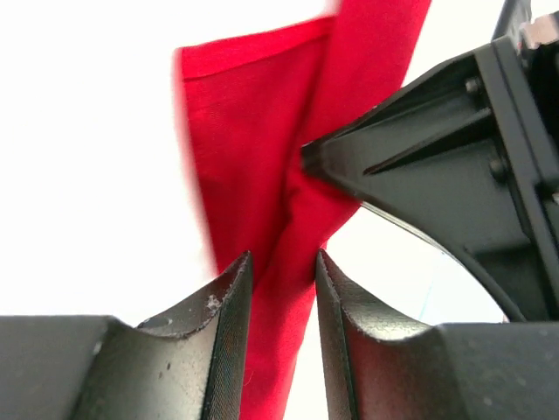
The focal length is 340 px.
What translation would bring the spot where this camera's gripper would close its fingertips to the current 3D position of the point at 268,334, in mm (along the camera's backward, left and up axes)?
(-10, 4, -38)

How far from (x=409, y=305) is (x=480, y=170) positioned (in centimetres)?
23.0

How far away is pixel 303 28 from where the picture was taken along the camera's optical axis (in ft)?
0.49

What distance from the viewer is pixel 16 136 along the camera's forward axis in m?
0.09

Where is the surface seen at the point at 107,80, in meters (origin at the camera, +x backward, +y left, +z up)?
(-0.106, 0.053, 0.041)

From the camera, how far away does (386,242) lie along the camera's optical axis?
25.5 cm

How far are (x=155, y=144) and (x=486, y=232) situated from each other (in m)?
0.11

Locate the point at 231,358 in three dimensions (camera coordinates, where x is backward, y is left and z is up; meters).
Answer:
(-0.087, 0.013, -0.037)

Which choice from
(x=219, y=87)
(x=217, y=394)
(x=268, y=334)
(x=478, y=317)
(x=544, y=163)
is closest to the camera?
(x=217, y=394)

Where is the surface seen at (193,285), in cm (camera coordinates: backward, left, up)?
(-14.3, 3.6, -3.0)

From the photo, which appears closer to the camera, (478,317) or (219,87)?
(219,87)

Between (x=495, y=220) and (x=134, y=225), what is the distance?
0.12 m

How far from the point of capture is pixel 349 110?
154mm

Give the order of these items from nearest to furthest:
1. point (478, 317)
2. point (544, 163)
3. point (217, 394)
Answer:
point (217, 394)
point (544, 163)
point (478, 317)

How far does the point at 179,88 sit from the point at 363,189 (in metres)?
0.08

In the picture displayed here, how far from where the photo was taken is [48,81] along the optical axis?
3.77 inches

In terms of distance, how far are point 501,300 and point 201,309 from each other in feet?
0.27

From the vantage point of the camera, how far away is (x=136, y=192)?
120 millimetres

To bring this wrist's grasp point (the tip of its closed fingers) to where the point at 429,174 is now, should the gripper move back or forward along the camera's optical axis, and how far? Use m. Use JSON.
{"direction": "back", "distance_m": 0.029}

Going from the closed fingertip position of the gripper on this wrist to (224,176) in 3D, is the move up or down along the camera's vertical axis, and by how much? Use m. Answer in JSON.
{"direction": "up", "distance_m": 0.033}

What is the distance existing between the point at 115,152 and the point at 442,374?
11.1 cm

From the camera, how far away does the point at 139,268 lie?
0.12 metres

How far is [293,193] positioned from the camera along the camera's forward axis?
0.16 meters

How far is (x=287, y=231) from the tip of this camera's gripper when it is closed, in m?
0.01

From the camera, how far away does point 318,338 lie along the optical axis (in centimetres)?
22.1

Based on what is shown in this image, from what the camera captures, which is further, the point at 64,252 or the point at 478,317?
the point at 478,317

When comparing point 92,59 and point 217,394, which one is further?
point 92,59
